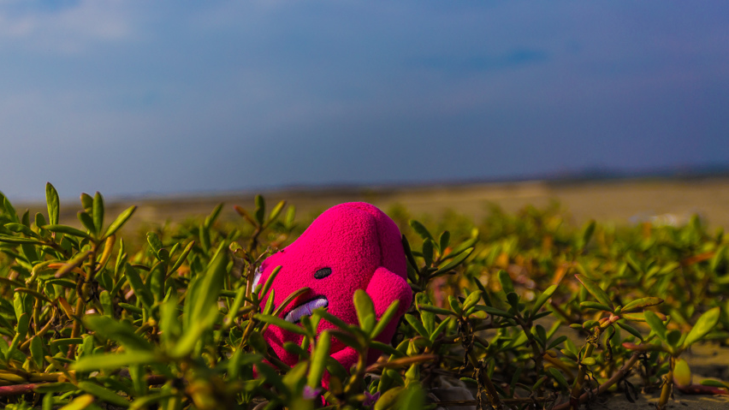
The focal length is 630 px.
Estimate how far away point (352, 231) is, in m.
0.40
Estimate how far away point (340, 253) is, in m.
0.40
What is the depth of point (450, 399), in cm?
40.2
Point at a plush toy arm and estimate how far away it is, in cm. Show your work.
Pixel: (388, 293)
Opposite edges: (377, 269), (400, 317)
Apparent span = √((400 - 377)² + (317 - 269)²) = 53 px
Real span ≈ 3.1 cm
Depth = focal length × real span / apparent span = 630 × 3.1 / 53 = 36.8 cm
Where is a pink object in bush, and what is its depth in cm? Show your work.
Pixel: (340, 275)
Opposite edges: (273, 348), (391, 220)
Apparent span = √((391 - 273)² + (348 - 220)²) = 174 px
Real span ≈ 11.0 cm
Depth = focal length × real span / apparent span = 630 × 11.0 / 174 = 39.8 cm
